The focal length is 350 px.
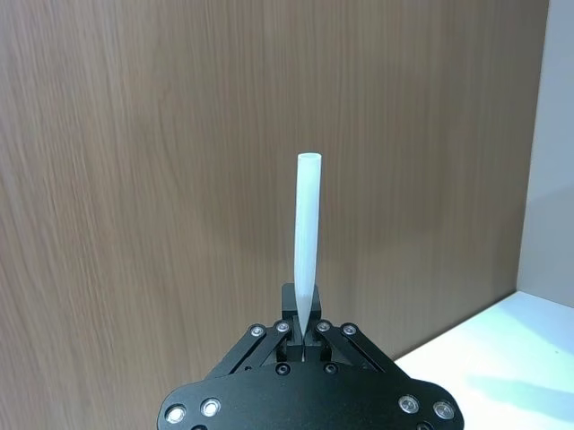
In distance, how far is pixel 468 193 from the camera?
0.552 meters

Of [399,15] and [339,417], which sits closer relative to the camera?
[339,417]

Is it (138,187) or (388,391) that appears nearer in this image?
(388,391)

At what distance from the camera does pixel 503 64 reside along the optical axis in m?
0.529

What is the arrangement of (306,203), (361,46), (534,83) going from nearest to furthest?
(306,203) → (361,46) → (534,83)

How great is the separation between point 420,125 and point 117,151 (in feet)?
1.198

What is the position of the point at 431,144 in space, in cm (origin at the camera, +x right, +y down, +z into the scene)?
(19.9, -9.9, 48.1)

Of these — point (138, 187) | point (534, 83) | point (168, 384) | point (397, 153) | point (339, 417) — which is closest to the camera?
point (339, 417)

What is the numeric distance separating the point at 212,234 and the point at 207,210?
2.4 centimetres

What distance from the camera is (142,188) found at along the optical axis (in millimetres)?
294

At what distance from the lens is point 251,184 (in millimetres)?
348

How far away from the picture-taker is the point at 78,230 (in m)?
0.274

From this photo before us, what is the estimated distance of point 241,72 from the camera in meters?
0.321

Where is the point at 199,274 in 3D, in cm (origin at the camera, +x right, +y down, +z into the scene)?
(-8.2, 5.5, 33.6)

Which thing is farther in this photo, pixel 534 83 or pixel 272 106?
pixel 534 83

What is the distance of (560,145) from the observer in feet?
1.928

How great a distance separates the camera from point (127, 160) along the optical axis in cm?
28.4

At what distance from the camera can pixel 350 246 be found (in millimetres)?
438

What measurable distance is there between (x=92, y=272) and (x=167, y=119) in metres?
0.140

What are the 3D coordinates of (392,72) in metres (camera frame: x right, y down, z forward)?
(0.126, -0.172, 0.417)

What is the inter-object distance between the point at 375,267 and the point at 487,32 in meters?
0.368

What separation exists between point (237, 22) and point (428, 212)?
1.178 feet

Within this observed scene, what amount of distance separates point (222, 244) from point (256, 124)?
0.394ft
